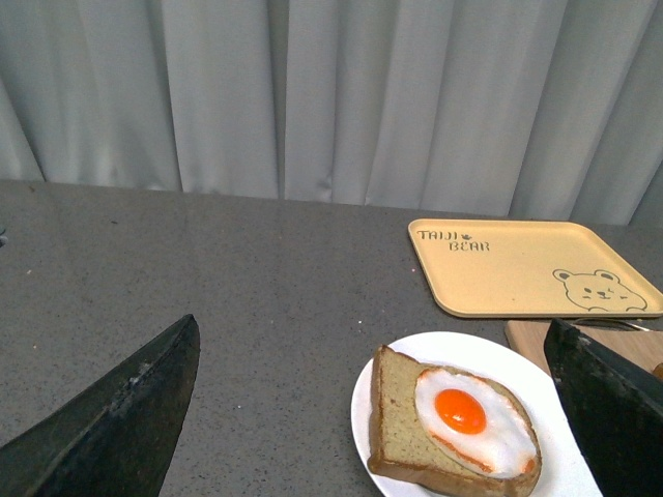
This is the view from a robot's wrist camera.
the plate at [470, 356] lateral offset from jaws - right: 13.2 cm
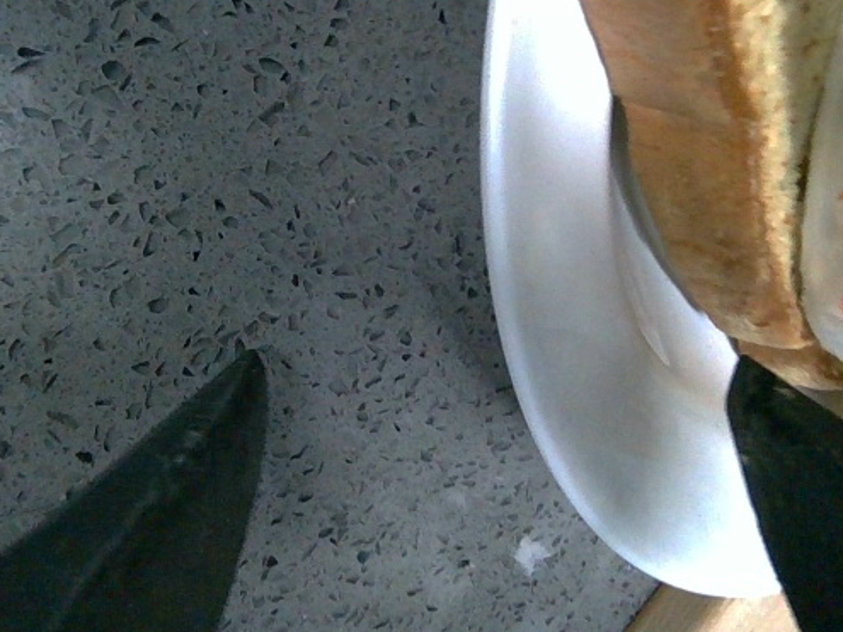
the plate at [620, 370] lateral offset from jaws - right: 2.0 cm
